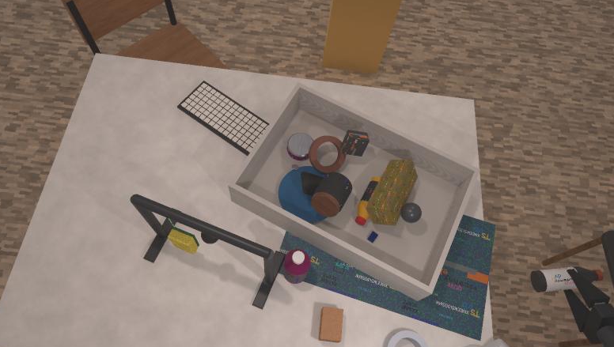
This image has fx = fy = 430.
[INFO] the box located at (392, 192) distance to camera: 1.19 m
[INFO] farther from viewpoint the keyboard located at (224, 117) vs the jar located at (331, 194): the keyboard
[INFO] depth at the surface at (520, 248): 2.20 m
[INFO] farther from camera (the surface at (202, 99) vs the surface at (324, 210)): the surface at (202, 99)
